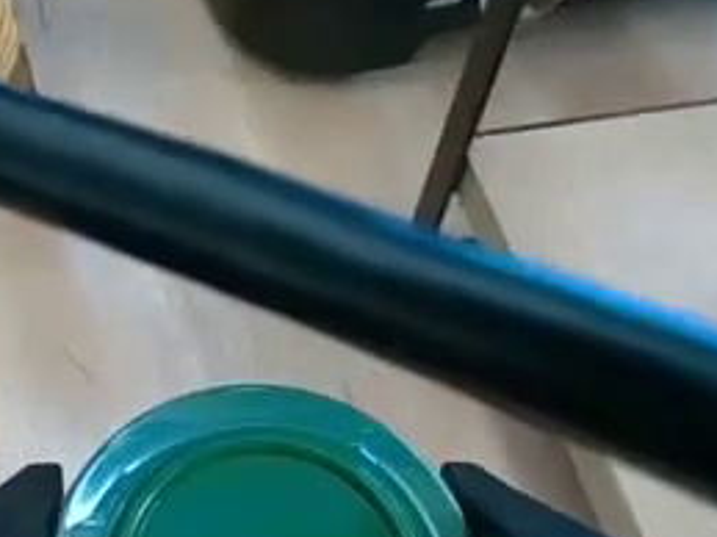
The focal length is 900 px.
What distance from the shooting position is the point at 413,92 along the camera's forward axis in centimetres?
28.4

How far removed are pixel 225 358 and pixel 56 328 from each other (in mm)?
44

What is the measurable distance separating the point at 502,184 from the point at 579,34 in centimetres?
12.2

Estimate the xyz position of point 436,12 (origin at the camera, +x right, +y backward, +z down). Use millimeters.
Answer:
(20, -268, -71)

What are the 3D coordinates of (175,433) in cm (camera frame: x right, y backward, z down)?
(-1.8, -8.7, 1.6)

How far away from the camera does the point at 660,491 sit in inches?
6.69

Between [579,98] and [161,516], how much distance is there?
0.24 m

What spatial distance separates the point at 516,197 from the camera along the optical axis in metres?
0.20

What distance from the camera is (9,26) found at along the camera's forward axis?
0.699 ft

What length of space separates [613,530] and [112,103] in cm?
18.0

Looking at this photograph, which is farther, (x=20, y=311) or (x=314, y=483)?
(x=20, y=311)

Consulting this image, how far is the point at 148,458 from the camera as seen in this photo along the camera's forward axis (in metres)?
0.09

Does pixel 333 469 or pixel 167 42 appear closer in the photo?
pixel 333 469

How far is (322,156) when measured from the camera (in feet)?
0.87

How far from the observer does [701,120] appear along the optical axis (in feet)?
0.74

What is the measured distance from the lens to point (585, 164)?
0.21 meters

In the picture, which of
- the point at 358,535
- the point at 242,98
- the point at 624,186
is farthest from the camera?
the point at 242,98

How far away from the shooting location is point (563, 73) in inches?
11.70

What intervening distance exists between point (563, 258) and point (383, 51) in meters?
0.10

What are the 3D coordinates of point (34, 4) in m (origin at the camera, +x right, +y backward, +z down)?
(-0.106, -0.285, -0.087)

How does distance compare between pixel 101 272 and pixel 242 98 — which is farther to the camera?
pixel 242 98

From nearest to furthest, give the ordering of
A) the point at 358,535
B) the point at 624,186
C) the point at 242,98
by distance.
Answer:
1. the point at 358,535
2. the point at 624,186
3. the point at 242,98

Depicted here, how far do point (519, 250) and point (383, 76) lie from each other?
10.9 centimetres
